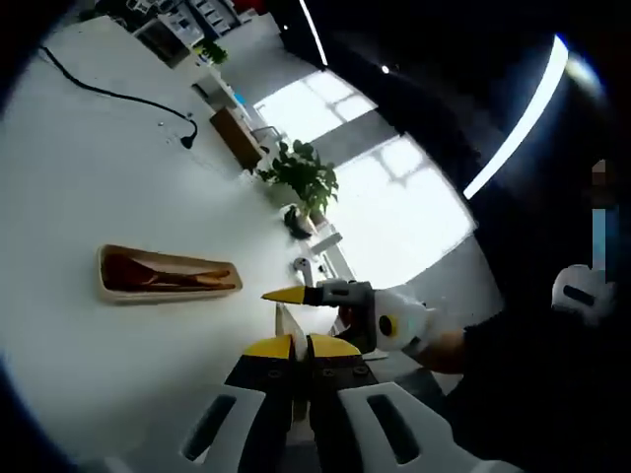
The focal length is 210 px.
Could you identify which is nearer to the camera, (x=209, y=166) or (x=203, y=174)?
(x=203, y=174)

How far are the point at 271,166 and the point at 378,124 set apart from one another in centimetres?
278.4

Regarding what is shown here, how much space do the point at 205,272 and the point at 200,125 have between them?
0.606 m

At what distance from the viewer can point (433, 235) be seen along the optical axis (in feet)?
7.826

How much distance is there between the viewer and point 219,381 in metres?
0.192

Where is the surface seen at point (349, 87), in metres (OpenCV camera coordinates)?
(0.812, -3.005, 3.280)

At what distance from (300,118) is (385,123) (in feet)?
4.971

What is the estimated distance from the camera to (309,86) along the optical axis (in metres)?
3.529

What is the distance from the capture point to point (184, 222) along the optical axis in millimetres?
306

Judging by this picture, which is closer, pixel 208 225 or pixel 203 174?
pixel 208 225

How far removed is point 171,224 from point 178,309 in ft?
0.448

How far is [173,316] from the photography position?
0.628 ft

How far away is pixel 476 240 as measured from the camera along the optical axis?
217.1 cm

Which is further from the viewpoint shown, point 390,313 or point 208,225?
point 208,225

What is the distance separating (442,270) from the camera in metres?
2.256

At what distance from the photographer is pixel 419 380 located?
0.278 meters

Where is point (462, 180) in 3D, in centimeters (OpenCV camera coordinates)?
(223.8, -84.0, 232.8)

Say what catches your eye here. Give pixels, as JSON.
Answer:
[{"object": "white table", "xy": [89, 177]}, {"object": "pale lid", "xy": [288, 321]}]
